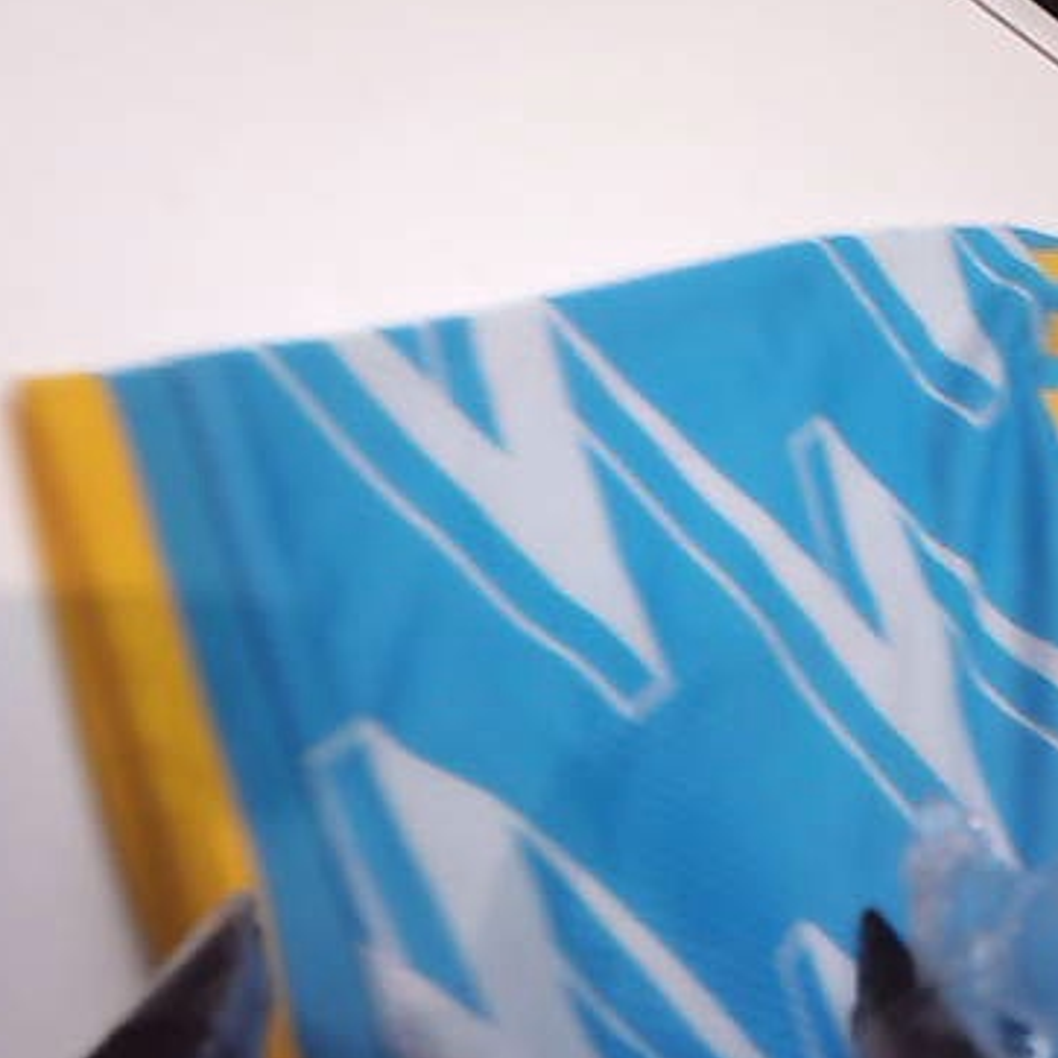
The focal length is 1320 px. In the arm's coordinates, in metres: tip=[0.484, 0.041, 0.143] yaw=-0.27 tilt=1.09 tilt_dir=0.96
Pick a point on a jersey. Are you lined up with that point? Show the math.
Jersey: at (583, 629)
Spot straight below the gripper: (162, 1027)
Error right in the image ≈ 0.056 m
Error up in the image ≈ 0.064 m
Image right, in the arm's axes = (cos(yaw), sin(yaw)) = (cos(-0.27), sin(-0.27)) = (0.964, -0.267)
Image up, in the arm's axes = (-sin(yaw), cos(yaw)) = (0.267, 0.964)
Move = error right × image right + error up × image up = 0.056 × (0.964, -0.267) + 0.064 × (0.267, 0.964) = (0.071, 0.047) m
Goal = tip + move = (0.484, 0.041) + (0.071, 0.047) = (0.555, 0.088) m
Length of the move = √(0.071² + 0.047²) = 0.085 m
Lined up (within 0.02 m)? 0.085 ≥ 0.02, so no
